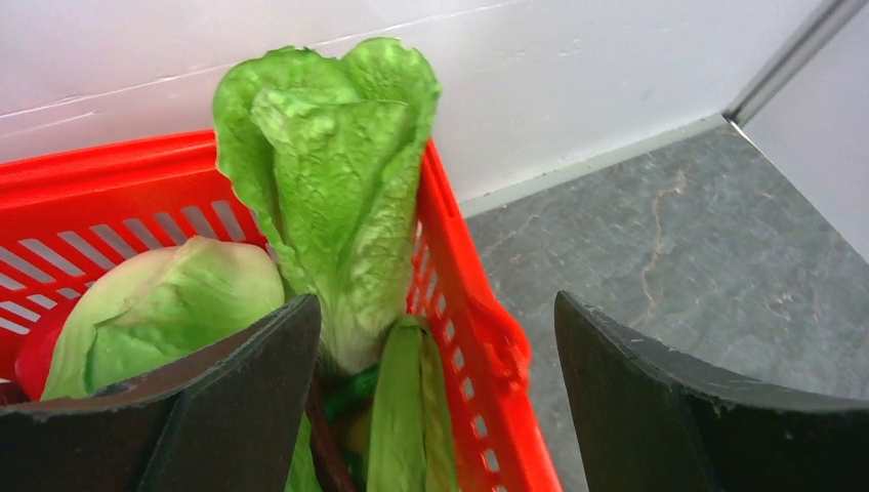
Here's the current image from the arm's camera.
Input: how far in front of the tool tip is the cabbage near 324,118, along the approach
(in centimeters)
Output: 5.9
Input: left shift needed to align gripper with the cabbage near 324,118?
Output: Yep.
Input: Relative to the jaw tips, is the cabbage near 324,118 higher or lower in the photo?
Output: Higher.
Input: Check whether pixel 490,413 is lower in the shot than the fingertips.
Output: Yep.
